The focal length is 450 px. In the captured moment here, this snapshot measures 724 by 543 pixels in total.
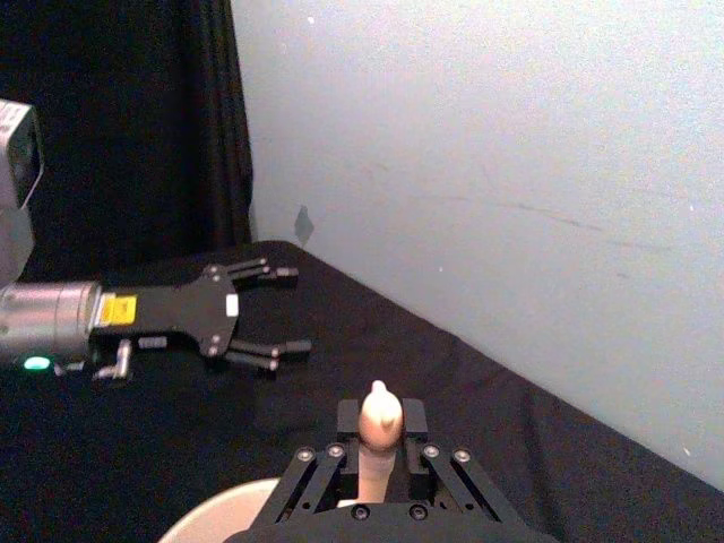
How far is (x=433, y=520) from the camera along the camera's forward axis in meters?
0.096

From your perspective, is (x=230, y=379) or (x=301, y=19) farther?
(x=301, y=19)

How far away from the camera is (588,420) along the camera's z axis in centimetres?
40.8

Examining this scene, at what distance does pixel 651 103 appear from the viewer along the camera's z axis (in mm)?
327

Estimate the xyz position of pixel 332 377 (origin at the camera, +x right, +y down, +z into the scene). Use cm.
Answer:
(-2.9, 11.1, 46.7)

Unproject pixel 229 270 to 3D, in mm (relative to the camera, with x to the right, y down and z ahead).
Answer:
(-106, -1, 362)

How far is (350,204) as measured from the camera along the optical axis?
2.194 ft

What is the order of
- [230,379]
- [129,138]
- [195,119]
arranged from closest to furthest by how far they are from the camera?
[230,379]
[129,138]
[195,119]

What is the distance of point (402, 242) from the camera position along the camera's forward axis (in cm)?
59.1

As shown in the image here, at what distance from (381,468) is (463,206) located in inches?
15.10

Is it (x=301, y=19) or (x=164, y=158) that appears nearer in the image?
(x=301, y=19)

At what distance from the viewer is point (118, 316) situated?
0.308m

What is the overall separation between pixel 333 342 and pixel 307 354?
208 mm

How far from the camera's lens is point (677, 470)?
357mm

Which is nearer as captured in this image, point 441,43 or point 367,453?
point 367,453

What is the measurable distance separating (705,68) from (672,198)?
0.088 metres

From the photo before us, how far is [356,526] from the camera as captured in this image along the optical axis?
95 millimetres

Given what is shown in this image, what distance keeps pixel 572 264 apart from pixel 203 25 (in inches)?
29.87

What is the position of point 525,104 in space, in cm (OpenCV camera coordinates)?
(15.2, -15.3, 40.6)

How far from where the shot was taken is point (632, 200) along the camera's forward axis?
352 mm

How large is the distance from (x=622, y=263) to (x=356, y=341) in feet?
0.955

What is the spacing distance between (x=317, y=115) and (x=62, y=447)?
1.740 ft

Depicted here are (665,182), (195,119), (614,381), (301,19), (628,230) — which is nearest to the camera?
(665,182)
